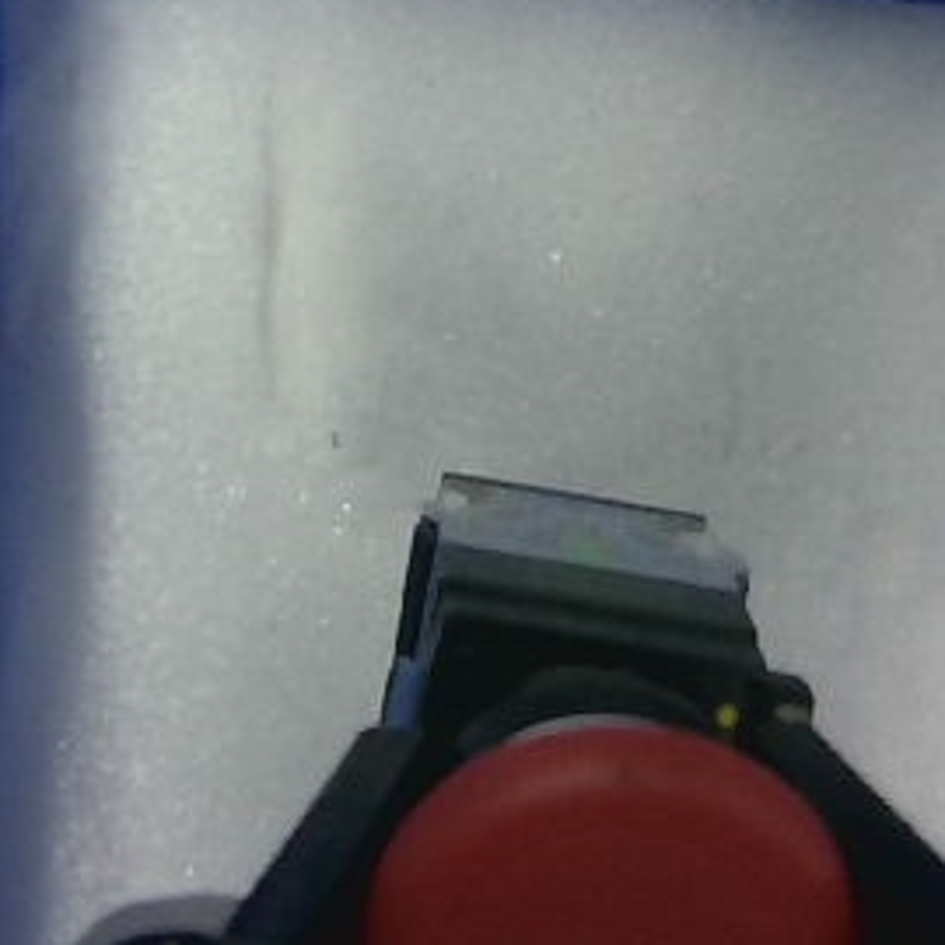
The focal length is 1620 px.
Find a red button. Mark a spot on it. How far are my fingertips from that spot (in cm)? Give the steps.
Where the fingertips would meet: at (579, 816), depth ≈ 16.0 cm
Red button: at (621, 894), depth ≈ 11.5 cm
Forward = object depth − fingertip depth = 11.5 − 16.0 = -4.5 cm
Right of the fingertips ≈ -0.1 cm
Down from the fingertips ≈ -1.1 cm
Total distance = √(forward² + right² + down²) = √((-4.5)² + (-0.1)² + (-1.1)²) = 4.6 cm
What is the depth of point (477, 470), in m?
0.23
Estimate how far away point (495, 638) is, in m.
0.15
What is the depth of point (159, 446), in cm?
22.7
